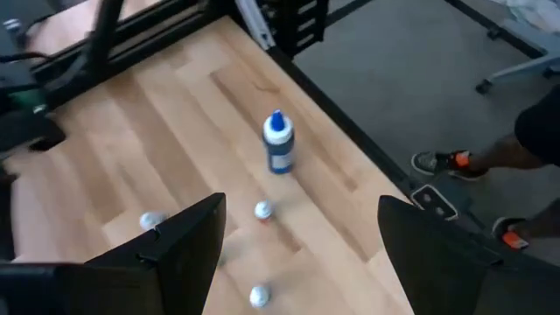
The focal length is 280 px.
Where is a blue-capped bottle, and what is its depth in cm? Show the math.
Pixel: (278, 126)
Edges: (264, 141), (293, 141)
Apparent span = 293 - 264 = 29 px
Physical span ≈ 2.9 cm
Depth = focal length · physical span / apparent span = 280 · 2.9 / 29 = 28.0 cm
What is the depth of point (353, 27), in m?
1.667
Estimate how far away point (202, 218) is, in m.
0.084
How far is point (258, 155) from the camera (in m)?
0.375
